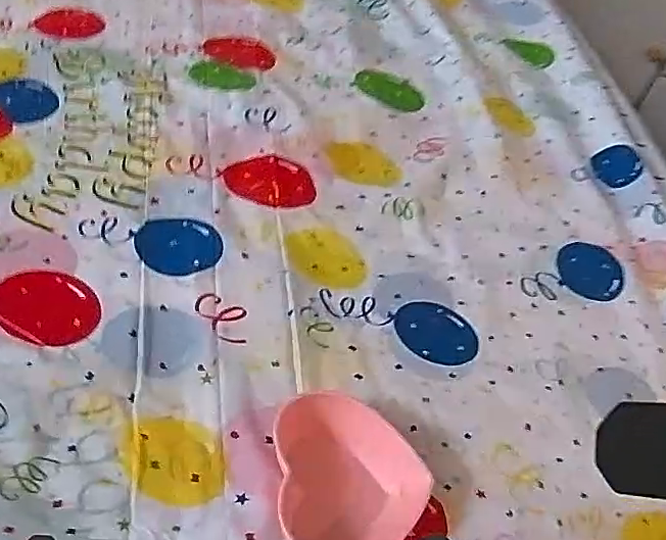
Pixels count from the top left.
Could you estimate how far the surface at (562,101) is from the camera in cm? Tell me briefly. I'd estimate 59 centimeters.
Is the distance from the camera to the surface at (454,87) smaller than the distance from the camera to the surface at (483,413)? No
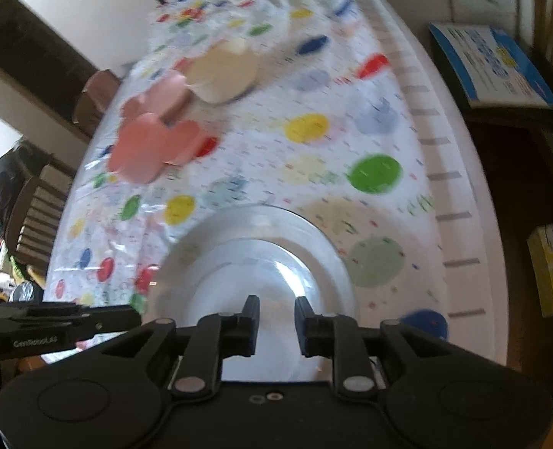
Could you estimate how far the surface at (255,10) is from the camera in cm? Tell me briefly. I'd estimate 54 centimeters.
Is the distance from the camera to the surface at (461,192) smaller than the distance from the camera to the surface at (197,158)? Yes
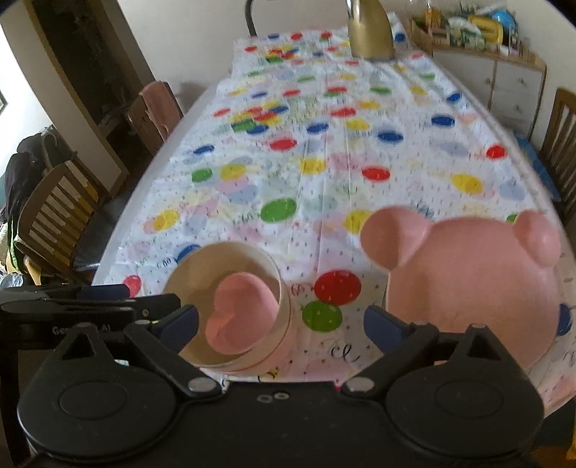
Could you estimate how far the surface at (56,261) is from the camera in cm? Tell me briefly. I'd estimate 90 centimeters.
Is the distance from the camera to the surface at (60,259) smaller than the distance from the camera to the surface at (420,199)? No
